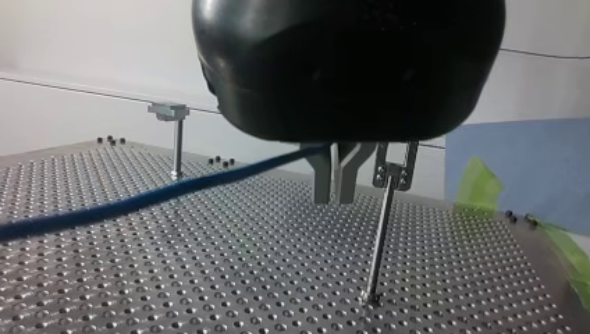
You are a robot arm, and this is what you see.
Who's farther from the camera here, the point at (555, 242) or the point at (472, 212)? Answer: The point at (472, 212) is further away.
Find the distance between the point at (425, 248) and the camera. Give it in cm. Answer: Somewhere near 51.5cm.
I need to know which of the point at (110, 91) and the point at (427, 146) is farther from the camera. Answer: That's the point at (110, 91).
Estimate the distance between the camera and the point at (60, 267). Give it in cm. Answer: Roughly 36.7cm from the viewpoint.
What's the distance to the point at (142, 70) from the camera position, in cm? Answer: Roughly 162.1cm.
